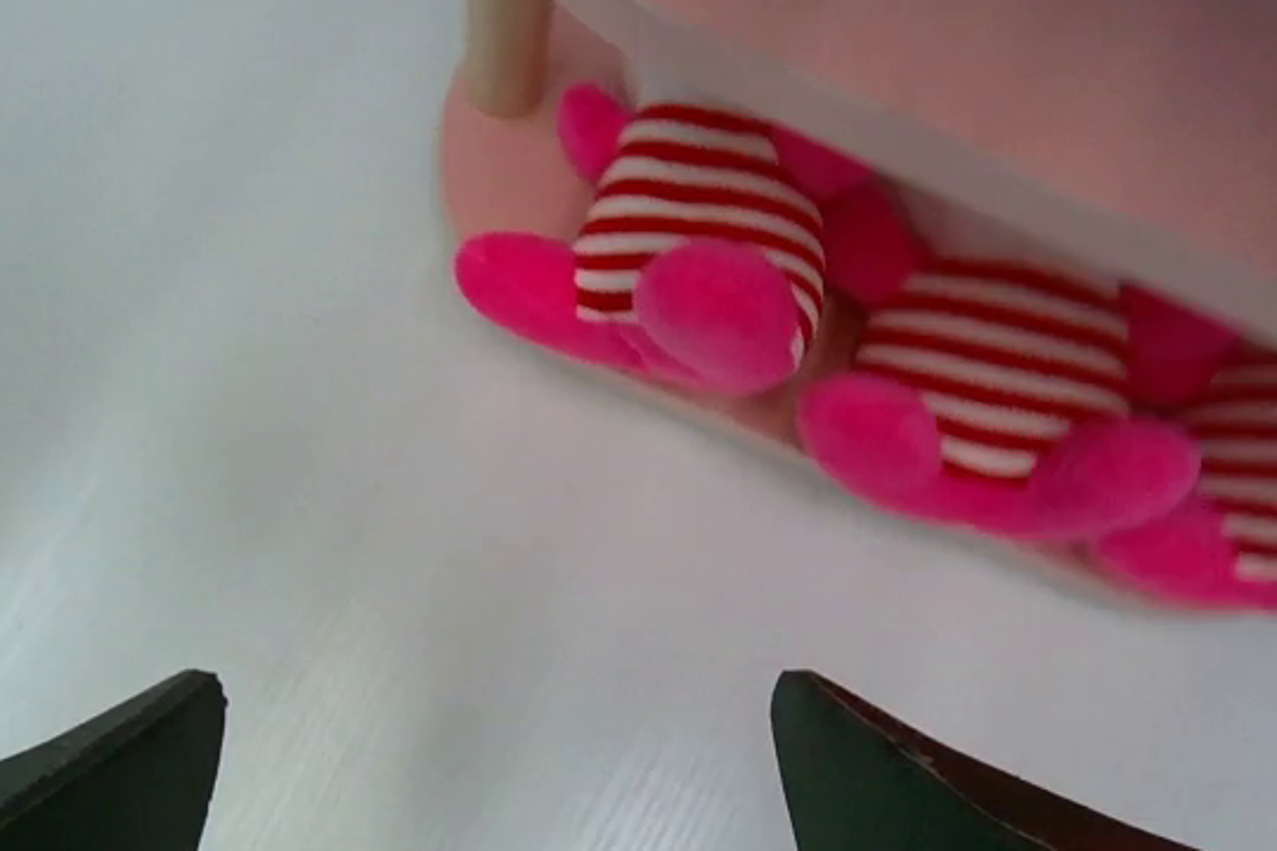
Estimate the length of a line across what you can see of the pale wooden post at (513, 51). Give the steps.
True size ≈ 2.6 cm
Edge pixels: (467, 49), (545, 53)
Apparent size = √((545 − 467)² + (53 − 49)²) = 78 px
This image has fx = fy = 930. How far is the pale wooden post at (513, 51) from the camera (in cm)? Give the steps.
Depth = focal length × true size ÷ apparent size = 930 × 2.6 ÷ 78 = 31.0 cm
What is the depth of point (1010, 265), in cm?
28.9
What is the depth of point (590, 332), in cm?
30.7
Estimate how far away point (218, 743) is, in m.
0.144
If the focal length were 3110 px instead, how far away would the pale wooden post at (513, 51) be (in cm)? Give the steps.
Depth = focal length × true size ÷ apparent size = 3110 × 2.6 ÷ 78 = 103.7 cm
